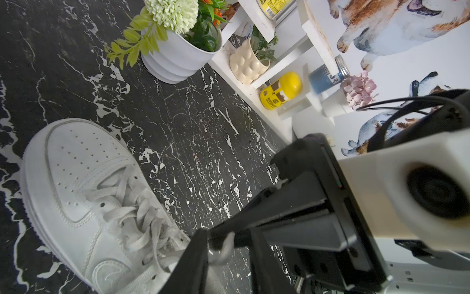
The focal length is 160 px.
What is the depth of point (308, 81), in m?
0.473
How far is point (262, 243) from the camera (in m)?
0.079
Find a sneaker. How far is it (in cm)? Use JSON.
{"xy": [100, 218], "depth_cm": 15.2}
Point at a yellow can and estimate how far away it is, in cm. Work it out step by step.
Pixel: (284, 89)
Opposite edges: (274, 82), (288, 100)
Size in the image = sqrt((288 - 274)**2 + (100 - 82)**2) = 23 px
Actual size ~ 6.6 cm
Depth = focal length * actual size / size in the image = 160 * 6.6 / 23 = 45.9 cm
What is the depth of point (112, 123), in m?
0.243
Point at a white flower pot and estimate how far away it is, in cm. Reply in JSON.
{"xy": [247, 67], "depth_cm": 45.5}
